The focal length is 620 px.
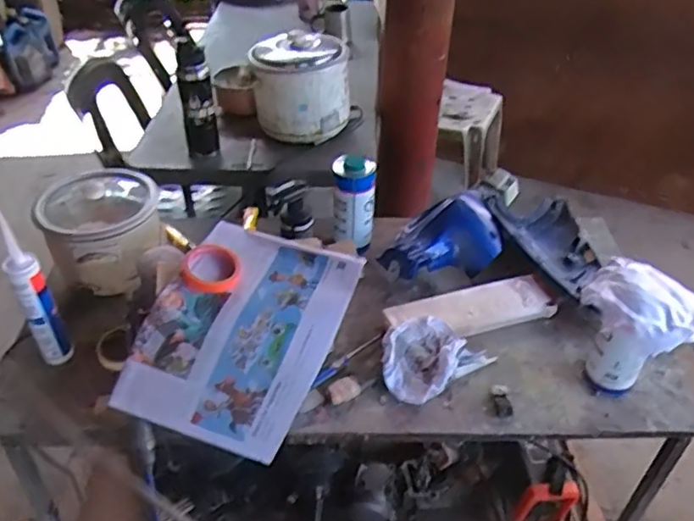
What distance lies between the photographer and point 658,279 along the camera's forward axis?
980mm

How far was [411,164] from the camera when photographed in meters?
1.665

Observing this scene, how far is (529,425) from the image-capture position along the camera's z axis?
101.7cm

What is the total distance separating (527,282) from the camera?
1.224 meters

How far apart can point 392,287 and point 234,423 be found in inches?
17.24

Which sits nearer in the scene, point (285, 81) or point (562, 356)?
point (562, 356)

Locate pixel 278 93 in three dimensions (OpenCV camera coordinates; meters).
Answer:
(-0.159, -0.388, 1.435)

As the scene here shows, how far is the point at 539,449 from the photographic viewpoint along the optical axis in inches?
50.81

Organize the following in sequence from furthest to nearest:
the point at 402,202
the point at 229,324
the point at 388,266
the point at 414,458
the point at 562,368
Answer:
1. the point at 402,202
2. the point at 414,458
3. the point at 388,266
4. the point at 562,368
5. the point at 229,324

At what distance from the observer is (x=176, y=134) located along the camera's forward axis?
64.14 inches

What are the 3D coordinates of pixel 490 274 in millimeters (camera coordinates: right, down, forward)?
(292, 28, 1260)

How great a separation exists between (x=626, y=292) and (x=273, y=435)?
599 mm

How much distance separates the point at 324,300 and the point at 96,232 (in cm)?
41.1

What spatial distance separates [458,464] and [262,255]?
655mm

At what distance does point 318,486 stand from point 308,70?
929mm

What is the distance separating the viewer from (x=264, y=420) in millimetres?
975

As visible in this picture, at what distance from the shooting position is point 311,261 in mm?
1028

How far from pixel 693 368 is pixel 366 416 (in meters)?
1.318

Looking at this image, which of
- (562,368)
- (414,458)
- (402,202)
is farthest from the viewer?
(402,202)

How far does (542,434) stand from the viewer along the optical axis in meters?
1.015

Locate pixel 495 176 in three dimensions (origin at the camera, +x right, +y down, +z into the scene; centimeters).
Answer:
(33.5, -18.9, 139.5)

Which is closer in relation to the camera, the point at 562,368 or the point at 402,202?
the point at 562,368

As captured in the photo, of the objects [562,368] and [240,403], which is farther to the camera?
[562,368]
